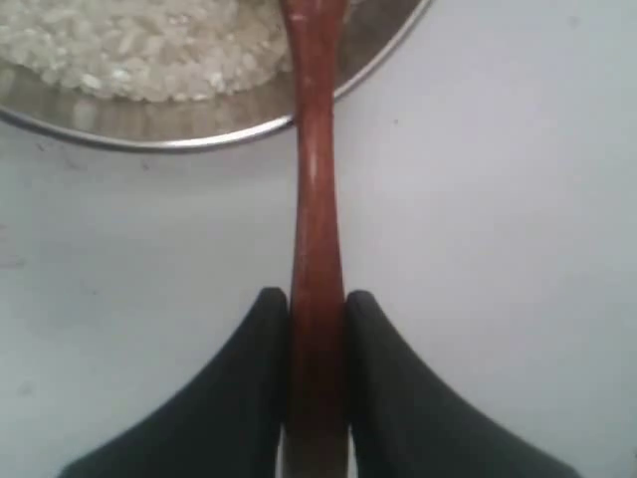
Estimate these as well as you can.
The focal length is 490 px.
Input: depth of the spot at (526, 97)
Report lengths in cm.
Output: 22.8 cm
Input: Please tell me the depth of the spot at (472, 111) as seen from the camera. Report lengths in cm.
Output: 22.0 cm
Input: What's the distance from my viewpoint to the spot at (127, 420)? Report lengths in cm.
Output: 22.0 cm
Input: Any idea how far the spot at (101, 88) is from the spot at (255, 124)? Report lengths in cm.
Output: 3.7 cm
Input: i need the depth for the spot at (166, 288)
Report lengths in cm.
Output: 20.1 cm
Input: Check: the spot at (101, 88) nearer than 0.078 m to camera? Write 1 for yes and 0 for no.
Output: 0
